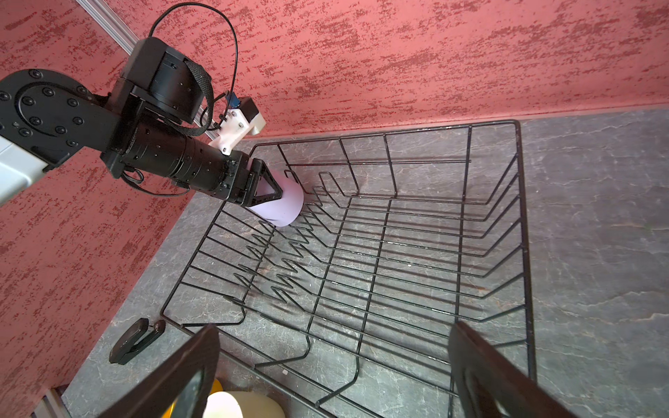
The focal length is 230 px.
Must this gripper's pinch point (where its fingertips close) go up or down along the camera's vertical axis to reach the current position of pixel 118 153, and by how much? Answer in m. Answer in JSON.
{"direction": "up", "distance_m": 0.100}

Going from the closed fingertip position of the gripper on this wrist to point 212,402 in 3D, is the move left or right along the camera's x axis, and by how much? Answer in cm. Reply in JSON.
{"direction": "left", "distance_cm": 13.7}

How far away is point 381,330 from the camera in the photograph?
0.33 metres

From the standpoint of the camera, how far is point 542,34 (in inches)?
13.09

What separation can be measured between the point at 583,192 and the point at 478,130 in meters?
0.18

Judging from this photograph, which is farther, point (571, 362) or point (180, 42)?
point (180, 42)

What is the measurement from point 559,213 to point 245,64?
646mm

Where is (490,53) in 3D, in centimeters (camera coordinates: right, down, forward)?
(25.4, -22.3, 37.1)

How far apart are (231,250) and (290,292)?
20.0cm

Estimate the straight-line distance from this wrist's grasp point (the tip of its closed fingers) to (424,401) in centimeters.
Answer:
26.8

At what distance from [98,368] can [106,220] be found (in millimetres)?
315

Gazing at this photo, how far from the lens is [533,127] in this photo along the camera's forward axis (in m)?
0.40

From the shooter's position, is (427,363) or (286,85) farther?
(286,85)

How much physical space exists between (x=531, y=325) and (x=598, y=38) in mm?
387

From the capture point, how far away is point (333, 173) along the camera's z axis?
528 mm

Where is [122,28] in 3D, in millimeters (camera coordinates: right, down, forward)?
(-514, -404, 575)

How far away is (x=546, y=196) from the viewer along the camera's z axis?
1.098 feet

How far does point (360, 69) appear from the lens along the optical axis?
0.47 m

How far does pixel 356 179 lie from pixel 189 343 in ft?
1.43

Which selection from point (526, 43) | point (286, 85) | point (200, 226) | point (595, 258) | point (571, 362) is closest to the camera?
point (571, 362)

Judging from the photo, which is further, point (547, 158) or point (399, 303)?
point (547, 158)

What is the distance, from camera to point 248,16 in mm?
454

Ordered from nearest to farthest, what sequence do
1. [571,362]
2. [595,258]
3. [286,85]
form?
[571,362], [595,258], [286,85]

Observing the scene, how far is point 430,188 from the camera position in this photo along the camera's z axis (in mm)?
413

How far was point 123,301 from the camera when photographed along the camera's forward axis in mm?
646

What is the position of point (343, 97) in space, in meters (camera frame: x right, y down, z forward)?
(0.029, -0.228, 0.537)

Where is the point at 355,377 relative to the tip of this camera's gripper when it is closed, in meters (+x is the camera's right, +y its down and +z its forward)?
(0.032, 0.163, 0.216)
